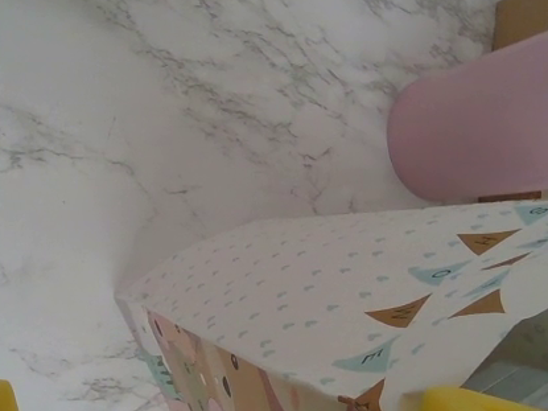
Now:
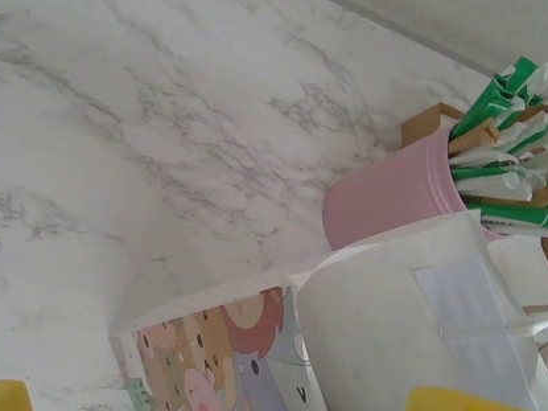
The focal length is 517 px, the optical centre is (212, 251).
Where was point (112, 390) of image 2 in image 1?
[121, 360]
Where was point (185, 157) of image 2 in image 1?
[215, 51]
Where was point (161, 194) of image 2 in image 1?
[182, 104]
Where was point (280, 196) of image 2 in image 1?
[336, 104]
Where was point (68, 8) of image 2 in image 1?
out of view
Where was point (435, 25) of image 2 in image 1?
out of view
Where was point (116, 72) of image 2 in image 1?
out of view
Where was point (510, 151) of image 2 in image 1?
out of view
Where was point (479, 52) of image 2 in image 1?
out of view
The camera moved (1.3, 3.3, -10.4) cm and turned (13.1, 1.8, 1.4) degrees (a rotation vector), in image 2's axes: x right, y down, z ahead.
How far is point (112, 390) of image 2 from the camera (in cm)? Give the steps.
Match in image 1: (121, 360)
Lens distortion: small
Without the rotation = (121, 360) rotated by (-13.1, -1.8, -1.4) degrees = (101, 496)
Parallax in y = 496 - 390 = 106 px
Pixels from centre = 496 - 251 = 245 px
Depth = (focal length * move down - pixels from centre * move ahead) / parallax = (517 * 3.3 - 245 * (-10.4)) / 106 = (1706.1 - (-2548)) / 106 = 4254.1 / 106 = 40.1 cm
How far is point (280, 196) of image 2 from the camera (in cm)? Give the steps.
Match in image 1: (336, 104)
Lens distortion: small
Without the rotation = (336, 104) rotated by (-13.1, -1.8, -1.4) degrees = (313, 224)
Parallax in x = 313 - 280 = 33 px
Pixels from centre = 313 - 212 = 101 px
Depth = (focal length * move right - pixels from centre * move ahead) / parallax = (517 * 1.3 - 101 * (-10.4)) / 33 = (672.1 - (-1050.4)) / 33 = 1722.5 / 33 = 52.2 cm
